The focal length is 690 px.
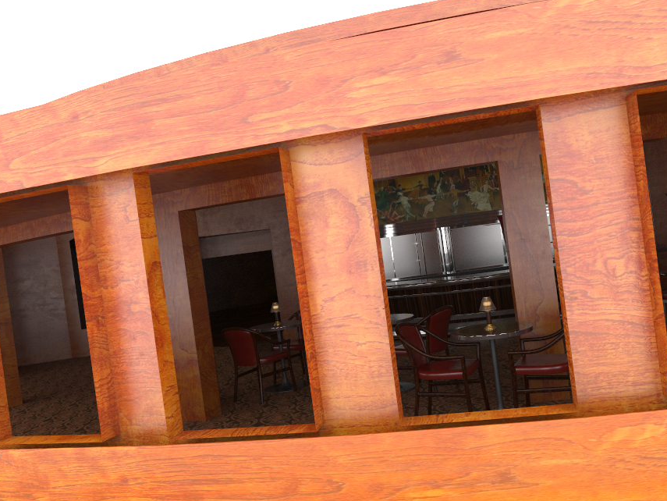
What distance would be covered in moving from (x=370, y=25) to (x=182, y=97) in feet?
9.81

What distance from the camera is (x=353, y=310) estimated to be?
356 cm

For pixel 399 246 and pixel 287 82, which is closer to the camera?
pixel 287 82

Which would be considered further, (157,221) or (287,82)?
(157,221)

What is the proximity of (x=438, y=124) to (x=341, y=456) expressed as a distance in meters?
1.69

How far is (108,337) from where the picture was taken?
3992mm

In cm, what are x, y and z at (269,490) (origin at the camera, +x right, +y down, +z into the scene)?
(-32, 121, 349)

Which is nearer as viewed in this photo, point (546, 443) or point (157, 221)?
point (546, 443)

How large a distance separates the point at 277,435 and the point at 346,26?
3838 millimetres

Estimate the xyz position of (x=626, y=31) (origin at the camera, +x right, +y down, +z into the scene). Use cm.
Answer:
(131, -98, 308)

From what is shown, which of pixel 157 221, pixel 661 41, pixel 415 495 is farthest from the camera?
pixel 157 221

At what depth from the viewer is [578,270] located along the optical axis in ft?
11.0

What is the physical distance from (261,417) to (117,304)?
2.93 metres

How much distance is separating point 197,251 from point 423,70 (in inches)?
164

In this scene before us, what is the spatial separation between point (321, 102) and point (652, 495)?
2.37 metres

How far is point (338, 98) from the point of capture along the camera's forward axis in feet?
10.9

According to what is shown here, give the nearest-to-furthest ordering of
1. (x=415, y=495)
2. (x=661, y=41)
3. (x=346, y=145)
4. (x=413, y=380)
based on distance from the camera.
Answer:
(x=661, y=41)
(x=415, y=495)
(x=346, y=145)
(x=413, y=380)

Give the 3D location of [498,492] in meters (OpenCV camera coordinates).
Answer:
(0.77, 1.13, 3.23)

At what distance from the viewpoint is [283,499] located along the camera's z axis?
11.4 feet

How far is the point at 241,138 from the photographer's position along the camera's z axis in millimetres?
3448

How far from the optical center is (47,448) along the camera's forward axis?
393 cm

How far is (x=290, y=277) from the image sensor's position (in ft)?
49.1

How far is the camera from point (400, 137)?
5.09 m
